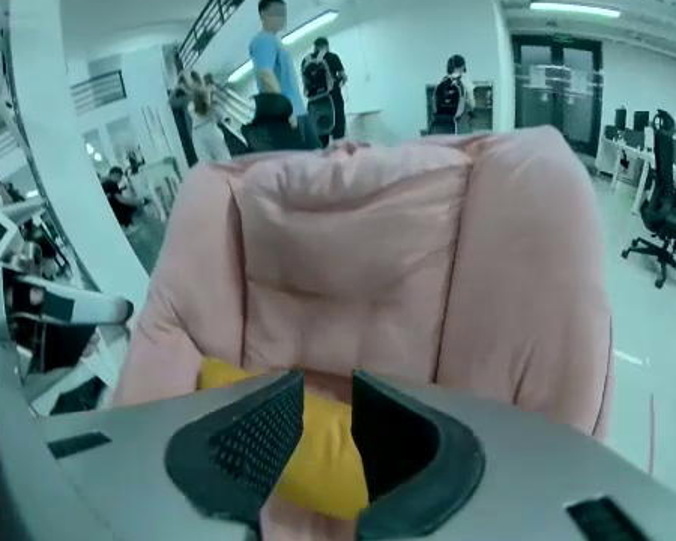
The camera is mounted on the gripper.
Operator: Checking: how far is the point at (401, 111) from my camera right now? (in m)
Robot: 2.658 m.
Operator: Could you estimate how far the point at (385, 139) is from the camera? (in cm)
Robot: 295.6 cm.
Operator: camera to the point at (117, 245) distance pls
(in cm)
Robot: 78.2 cm.
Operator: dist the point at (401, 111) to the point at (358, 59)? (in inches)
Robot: 41.5 in.
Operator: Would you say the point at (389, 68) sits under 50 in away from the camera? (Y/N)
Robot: N.
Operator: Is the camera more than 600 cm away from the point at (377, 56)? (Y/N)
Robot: N.
